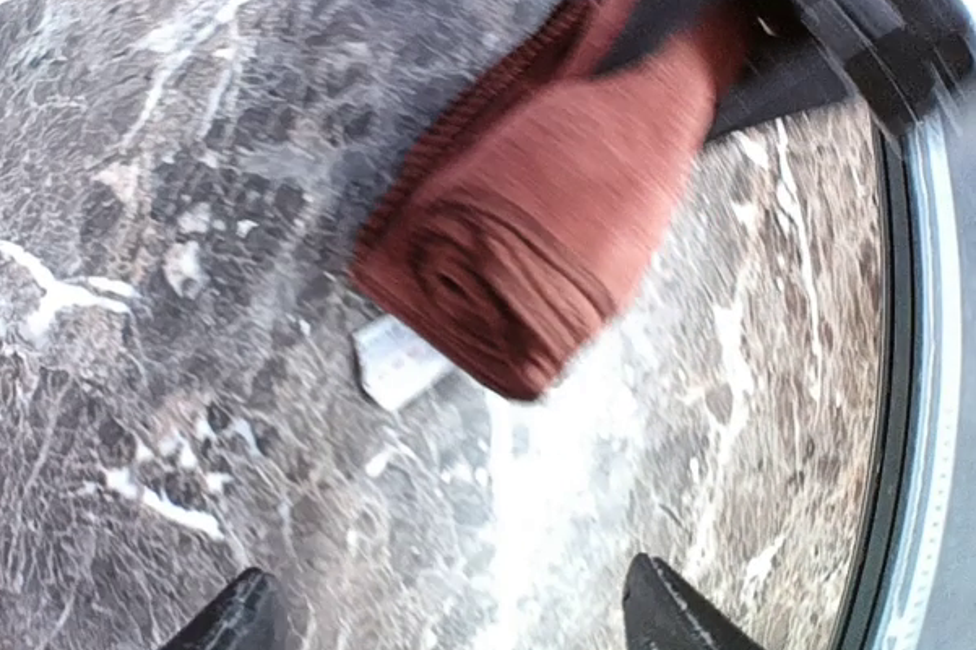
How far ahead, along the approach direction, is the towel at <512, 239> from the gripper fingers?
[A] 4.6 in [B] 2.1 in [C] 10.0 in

[B]

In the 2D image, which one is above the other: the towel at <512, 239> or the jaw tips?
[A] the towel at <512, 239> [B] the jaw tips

[A]

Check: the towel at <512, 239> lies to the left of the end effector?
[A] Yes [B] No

[B]

